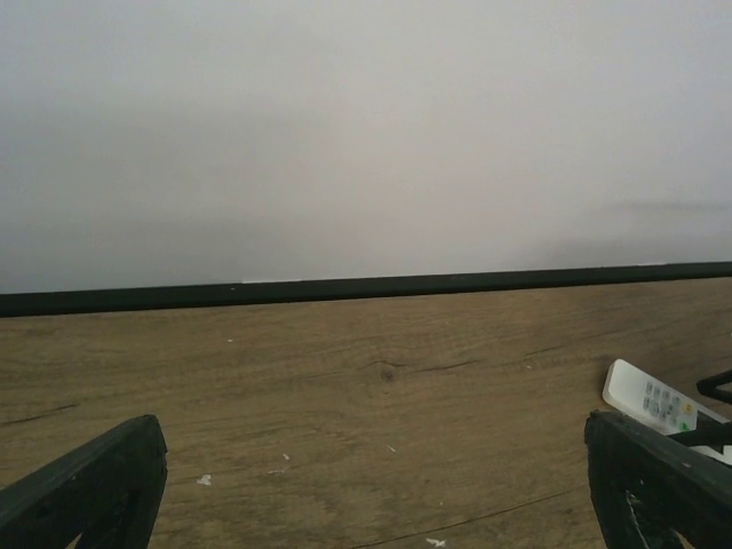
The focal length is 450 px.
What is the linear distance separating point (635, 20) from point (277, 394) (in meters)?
0.423

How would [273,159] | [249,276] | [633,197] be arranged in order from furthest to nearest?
1. [633,197]
2. [249,276]
3. [273,159]

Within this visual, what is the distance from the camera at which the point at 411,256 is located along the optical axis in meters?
0.514

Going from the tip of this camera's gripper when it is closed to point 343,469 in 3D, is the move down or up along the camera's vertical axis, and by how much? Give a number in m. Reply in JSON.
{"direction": "down", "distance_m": 0.121}

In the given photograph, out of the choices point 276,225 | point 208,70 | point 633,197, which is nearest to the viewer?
point 208,70

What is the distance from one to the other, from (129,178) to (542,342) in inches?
17.06

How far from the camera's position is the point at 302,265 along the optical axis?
0.488m

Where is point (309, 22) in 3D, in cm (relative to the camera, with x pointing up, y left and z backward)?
(17.3, 4.1, -30.0)

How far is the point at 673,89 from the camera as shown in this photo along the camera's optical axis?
407 mm

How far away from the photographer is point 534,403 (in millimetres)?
440

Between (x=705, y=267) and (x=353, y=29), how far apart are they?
641 mm

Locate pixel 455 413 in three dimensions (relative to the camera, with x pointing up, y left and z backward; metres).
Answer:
(-0.126, -0.079, -0.416)

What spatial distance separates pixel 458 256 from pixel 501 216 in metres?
0.070

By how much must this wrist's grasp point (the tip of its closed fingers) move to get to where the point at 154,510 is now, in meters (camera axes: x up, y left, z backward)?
(-0.013, 0.045, 0.004)

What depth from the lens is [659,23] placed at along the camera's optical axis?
35.3 cm

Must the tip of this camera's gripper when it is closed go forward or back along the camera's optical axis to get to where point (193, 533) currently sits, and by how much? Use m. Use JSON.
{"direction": "forward", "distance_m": 0.222}

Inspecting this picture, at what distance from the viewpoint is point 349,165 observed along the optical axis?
15.68 inches

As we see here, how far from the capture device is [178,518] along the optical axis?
32.1cm

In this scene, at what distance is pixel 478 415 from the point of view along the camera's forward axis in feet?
1.377

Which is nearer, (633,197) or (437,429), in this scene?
(437,429)

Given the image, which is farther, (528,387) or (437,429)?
(528,387)

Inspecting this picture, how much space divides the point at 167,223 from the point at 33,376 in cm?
16.6

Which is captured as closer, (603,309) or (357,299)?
(357,299)

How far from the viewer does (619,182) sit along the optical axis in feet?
1.610

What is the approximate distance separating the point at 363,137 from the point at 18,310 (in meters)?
0.356

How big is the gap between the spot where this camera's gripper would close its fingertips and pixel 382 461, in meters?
0.304

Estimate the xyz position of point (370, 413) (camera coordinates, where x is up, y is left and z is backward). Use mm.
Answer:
(-121, 1, -401)
